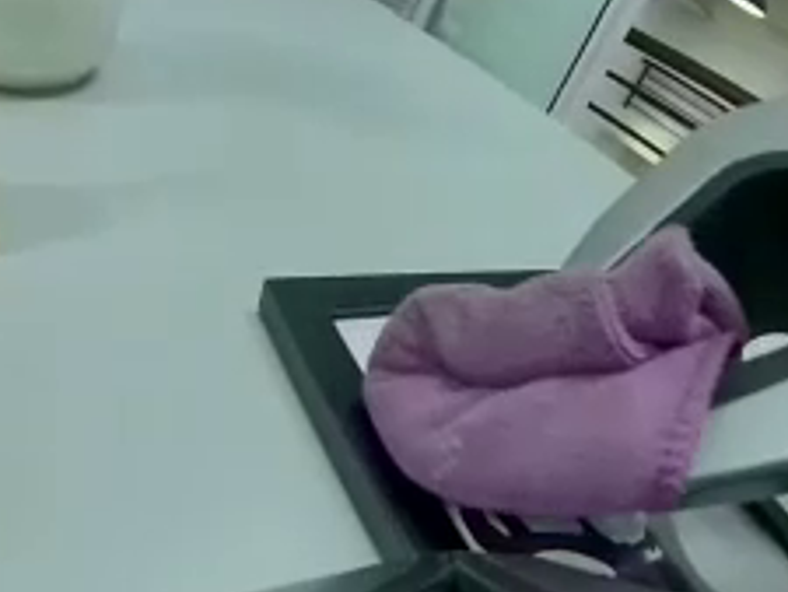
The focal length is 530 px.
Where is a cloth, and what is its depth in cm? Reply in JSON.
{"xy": [562, 394], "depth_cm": 10.1}
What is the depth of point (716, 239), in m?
0.13
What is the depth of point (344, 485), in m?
0.13
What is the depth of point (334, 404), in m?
0.14
